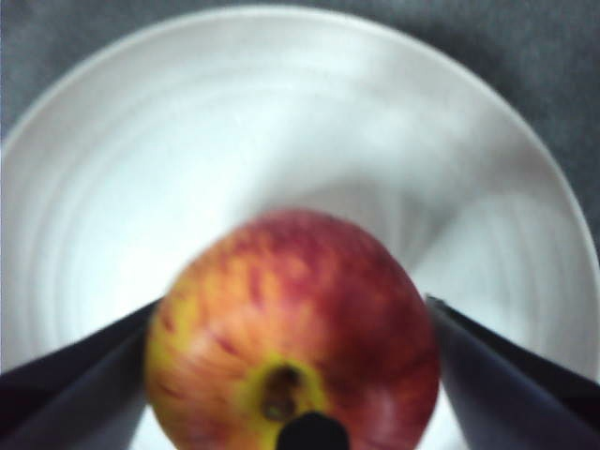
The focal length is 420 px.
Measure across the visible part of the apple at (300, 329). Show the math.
True size ≈ 6.5 cm
Endpoints: (148, 329), (431, 329)
Size in the image = 431 - 148 = 283 px
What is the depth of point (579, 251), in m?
0.13
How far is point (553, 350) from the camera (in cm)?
13.9
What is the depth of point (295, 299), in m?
0.09
